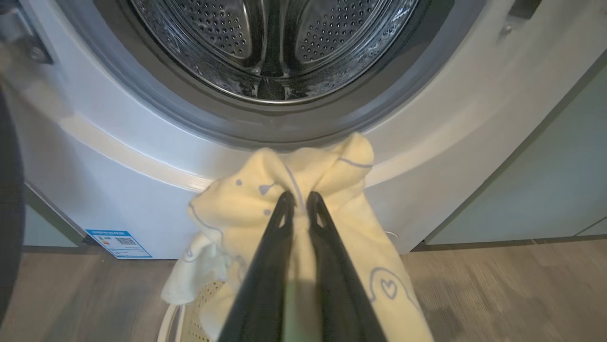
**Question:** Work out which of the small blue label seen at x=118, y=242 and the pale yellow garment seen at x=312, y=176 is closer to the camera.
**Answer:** the pale yellow garment

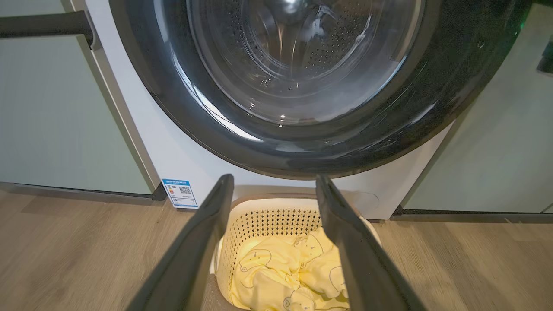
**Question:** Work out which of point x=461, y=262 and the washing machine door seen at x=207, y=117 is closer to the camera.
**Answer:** the washing machine door seen at x=207, y=117

